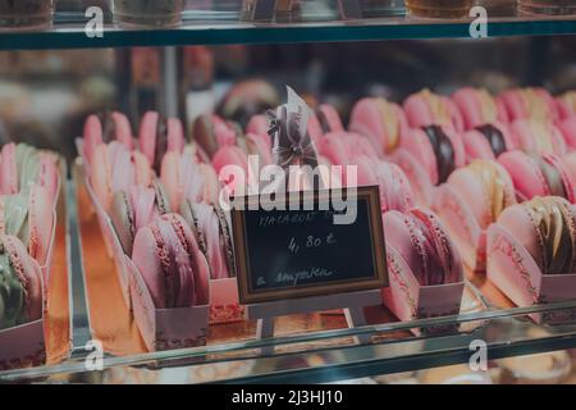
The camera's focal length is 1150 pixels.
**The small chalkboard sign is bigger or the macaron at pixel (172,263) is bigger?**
The small chalkboard sign.

